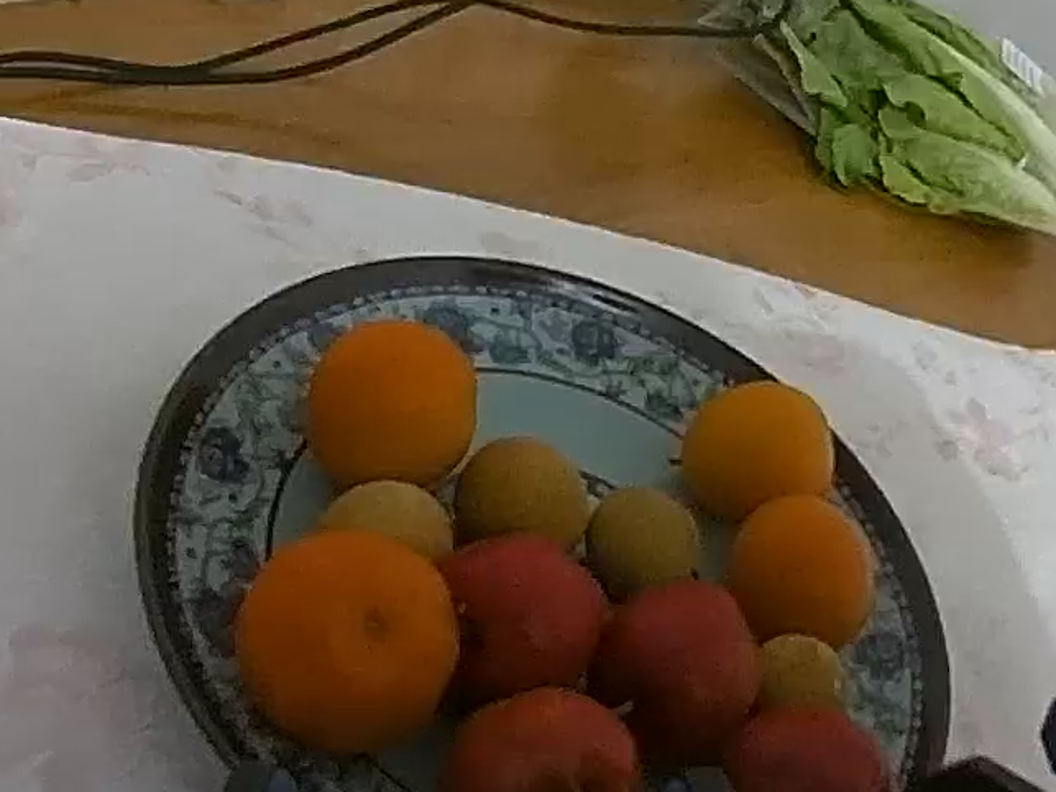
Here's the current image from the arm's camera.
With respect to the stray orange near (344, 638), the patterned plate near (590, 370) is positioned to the right in the frame.
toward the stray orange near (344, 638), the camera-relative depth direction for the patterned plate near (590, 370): closer
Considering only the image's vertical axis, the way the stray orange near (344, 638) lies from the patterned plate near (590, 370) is down.
